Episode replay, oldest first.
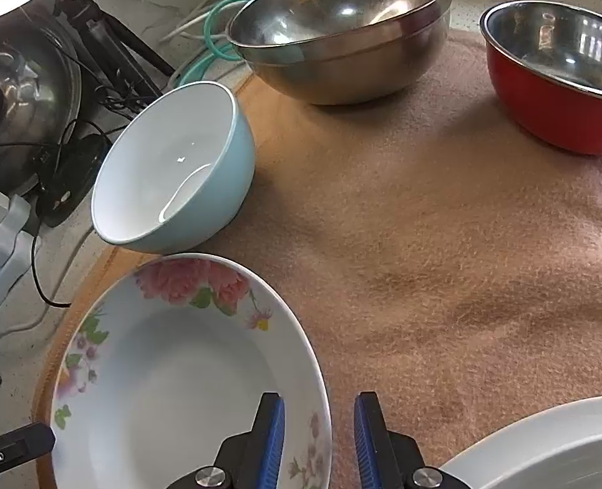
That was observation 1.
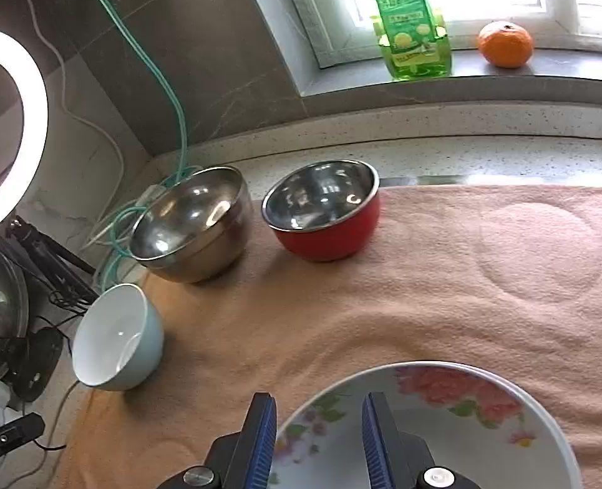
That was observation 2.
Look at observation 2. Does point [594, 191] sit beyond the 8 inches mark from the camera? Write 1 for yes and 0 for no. 1
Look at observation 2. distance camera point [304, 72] Looks like 22.0 inches.
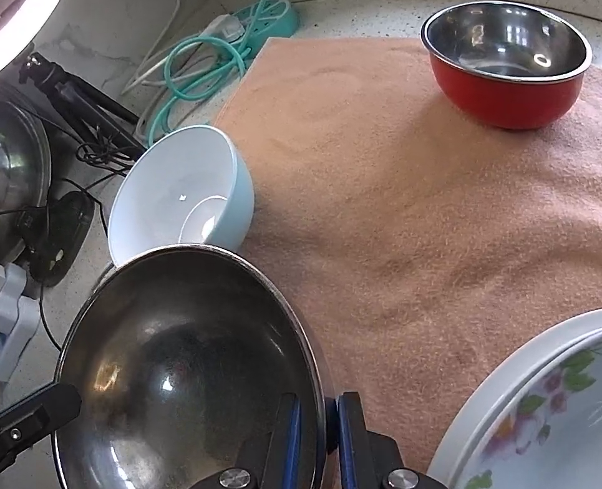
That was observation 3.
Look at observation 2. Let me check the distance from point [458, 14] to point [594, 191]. That's roughly 13.6 inches.
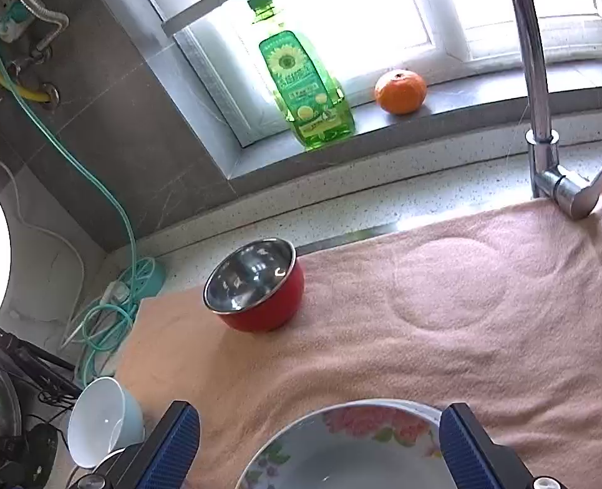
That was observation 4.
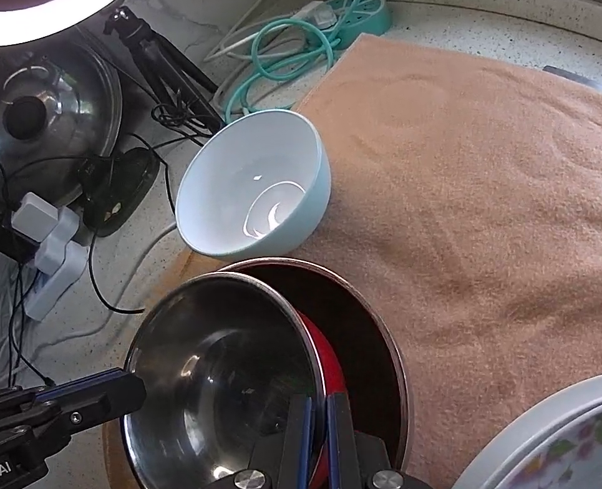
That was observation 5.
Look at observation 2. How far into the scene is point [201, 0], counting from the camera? Looks like 17.8 inches.
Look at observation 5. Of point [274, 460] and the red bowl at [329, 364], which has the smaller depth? Looks like point [274, 460].
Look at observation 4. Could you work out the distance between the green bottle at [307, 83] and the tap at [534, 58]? They're about 11.5 inches apart.
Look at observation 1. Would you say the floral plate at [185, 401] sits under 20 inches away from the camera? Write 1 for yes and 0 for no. 1
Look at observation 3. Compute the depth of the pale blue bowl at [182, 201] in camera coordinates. Its depth is about 10.3 inches.
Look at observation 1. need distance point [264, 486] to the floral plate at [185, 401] My estimate is 5.0 inches.
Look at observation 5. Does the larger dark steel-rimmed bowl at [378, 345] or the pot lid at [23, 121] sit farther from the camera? It would be the pot lid.
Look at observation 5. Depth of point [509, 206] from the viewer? The depth is 8.4 inches.
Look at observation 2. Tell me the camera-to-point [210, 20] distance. Close to 18.8 inches.
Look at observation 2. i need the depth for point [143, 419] Maybe 12.5 inches.
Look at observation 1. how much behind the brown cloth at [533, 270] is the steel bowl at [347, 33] Roughly 0.9 inches.
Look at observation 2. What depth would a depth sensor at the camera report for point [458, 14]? It's 18.6 inches away.
